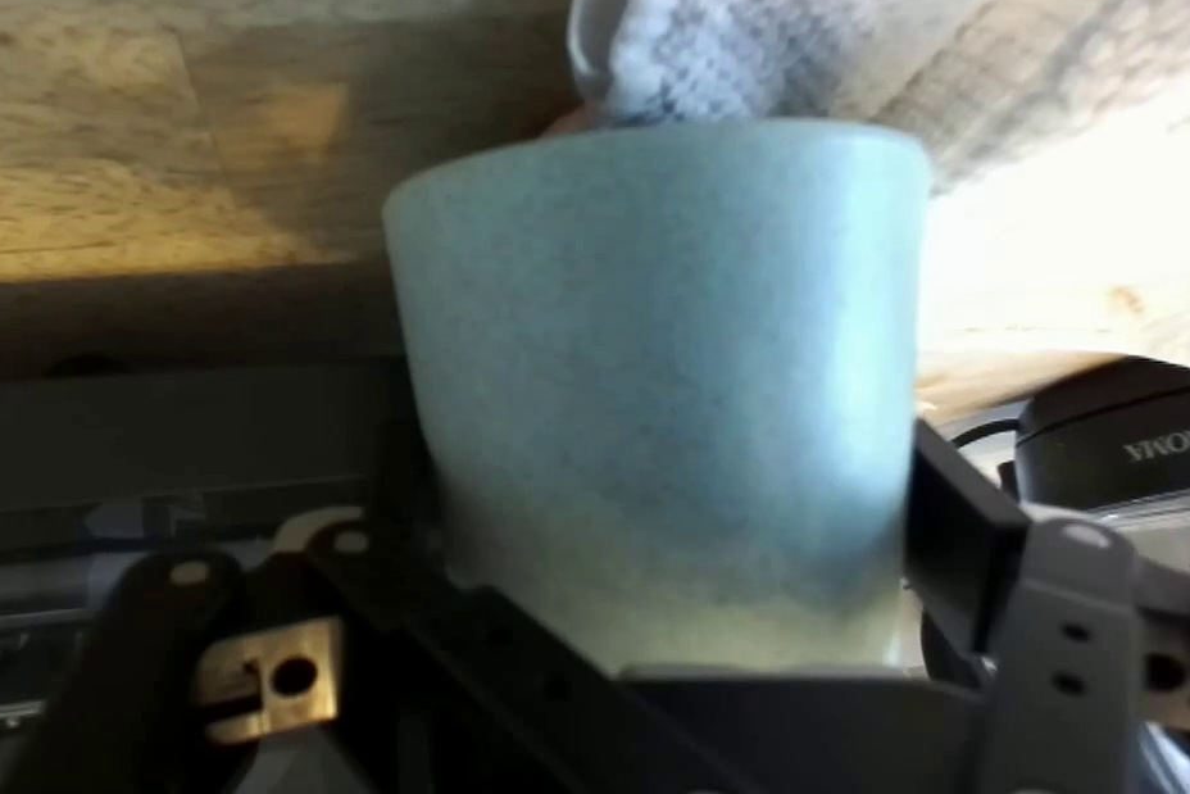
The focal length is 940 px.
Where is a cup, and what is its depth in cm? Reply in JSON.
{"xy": [666, 345], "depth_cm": 11.6}
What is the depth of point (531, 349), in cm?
12.3
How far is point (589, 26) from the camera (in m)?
0.13
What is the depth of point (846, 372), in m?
0.12
